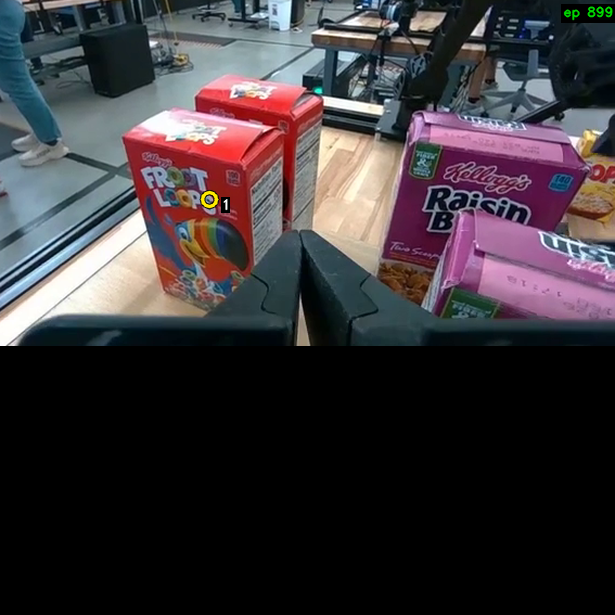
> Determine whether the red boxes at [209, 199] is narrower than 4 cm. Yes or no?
no
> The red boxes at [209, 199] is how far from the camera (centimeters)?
approx. 17.3 cm
